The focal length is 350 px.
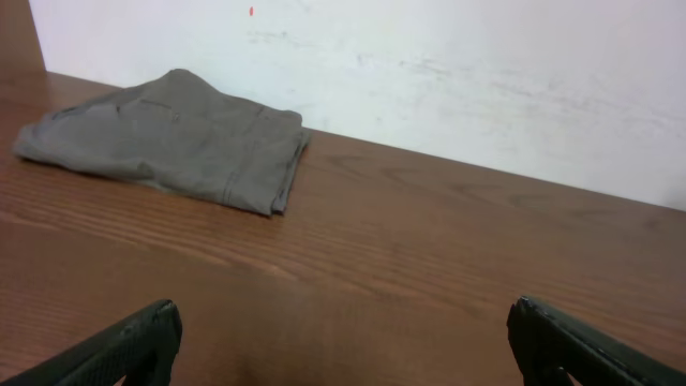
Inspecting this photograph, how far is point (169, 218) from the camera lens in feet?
1.144

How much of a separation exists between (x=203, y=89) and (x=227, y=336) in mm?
380

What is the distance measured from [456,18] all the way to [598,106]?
0.270m

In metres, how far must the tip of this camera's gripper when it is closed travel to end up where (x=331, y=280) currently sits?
0.234

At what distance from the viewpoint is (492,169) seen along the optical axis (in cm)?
61.2

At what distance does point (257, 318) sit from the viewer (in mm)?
274

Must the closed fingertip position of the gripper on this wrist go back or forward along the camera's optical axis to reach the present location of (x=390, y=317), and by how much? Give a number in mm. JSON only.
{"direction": "forward", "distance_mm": 206}

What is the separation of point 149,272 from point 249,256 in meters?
0.083

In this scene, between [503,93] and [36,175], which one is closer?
[36,175]

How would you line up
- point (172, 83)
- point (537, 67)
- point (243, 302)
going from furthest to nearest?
point (537, 67) > point (172, 83) > point (243, 302)

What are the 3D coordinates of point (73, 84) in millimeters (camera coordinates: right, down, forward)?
(-443, -178, 560)

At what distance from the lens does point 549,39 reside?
495 millimetres

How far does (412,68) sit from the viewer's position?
530 millimetres

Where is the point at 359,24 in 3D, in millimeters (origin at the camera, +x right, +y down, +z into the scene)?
(20, -245, 502)

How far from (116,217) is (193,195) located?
7.4cm

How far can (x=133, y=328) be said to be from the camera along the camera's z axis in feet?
0.246

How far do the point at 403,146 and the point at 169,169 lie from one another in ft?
1.226

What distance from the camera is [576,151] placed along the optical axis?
582 millimetres

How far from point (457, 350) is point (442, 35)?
421 mm

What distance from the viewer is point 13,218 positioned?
309mm

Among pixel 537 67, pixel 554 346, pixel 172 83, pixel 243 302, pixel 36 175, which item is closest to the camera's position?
pixel 554 346

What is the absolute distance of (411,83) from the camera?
542mm

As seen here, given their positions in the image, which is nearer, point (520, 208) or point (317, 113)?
point (520, 208)

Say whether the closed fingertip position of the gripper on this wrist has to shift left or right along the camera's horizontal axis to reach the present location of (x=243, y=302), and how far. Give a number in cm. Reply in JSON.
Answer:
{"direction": "left", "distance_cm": 8.2}

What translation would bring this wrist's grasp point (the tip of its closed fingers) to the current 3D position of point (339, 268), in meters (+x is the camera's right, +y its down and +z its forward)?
(-0.005, 0.039, 0.243)

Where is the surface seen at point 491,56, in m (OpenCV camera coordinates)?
(0.216, -0.204, 0.513)

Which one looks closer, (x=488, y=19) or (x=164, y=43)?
(x=488, y=19)
